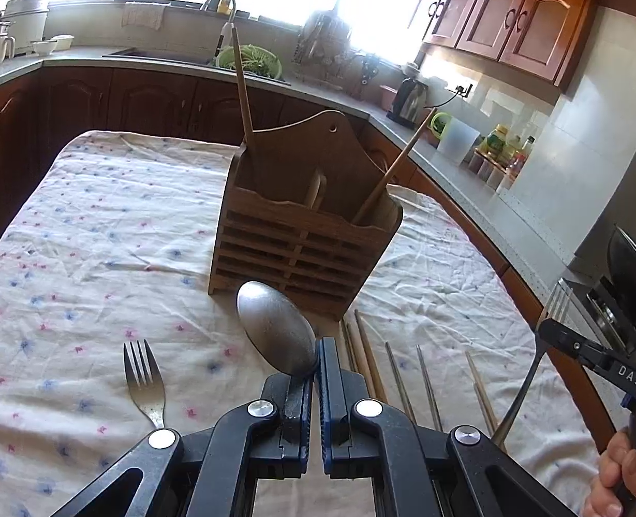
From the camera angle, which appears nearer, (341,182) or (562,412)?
(341,182)

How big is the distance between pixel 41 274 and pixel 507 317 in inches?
25.33

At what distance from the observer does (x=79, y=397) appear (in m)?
0.168

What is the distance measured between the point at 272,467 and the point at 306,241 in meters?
0.214

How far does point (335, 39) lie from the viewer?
1320mm

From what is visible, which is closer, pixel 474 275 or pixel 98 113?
pixel 474 275

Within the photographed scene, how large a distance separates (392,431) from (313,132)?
25.9 cm

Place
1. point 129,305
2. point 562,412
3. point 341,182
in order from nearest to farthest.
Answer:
point 129,305, point 341,182, point 562,412

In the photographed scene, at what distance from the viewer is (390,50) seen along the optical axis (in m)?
1.690

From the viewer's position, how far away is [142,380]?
7.93 inches

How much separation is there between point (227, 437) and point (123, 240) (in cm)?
31.3

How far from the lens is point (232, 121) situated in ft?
3.817

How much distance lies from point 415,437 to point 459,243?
0.617 metres

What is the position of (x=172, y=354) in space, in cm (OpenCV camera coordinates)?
(-11.8, 7.7, 23.2)

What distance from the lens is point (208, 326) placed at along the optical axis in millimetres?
268

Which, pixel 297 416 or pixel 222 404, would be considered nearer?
pixel 297 416

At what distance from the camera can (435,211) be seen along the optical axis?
679mm

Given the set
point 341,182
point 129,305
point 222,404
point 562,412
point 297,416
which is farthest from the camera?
point 562,412

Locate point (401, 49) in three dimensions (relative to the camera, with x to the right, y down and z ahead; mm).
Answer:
(547, -1345, 1697)

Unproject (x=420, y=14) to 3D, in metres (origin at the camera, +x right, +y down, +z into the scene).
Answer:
(0.588, -1.385, 1.353)

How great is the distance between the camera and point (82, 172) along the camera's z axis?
36.5 centimetres

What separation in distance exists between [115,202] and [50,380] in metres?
0.251

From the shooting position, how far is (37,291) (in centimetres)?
20.9
